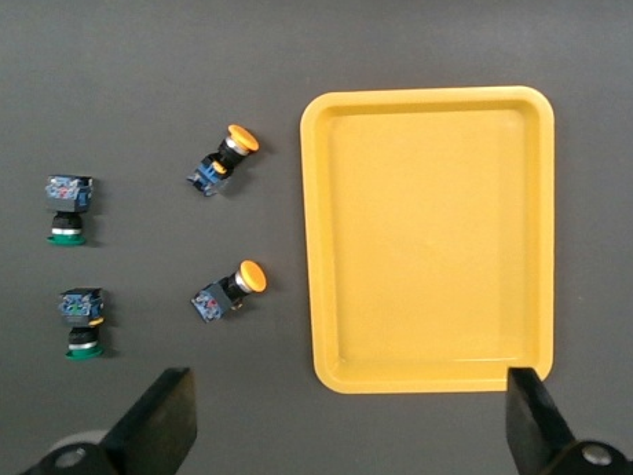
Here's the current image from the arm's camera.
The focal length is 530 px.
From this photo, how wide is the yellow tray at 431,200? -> 10.5 inches
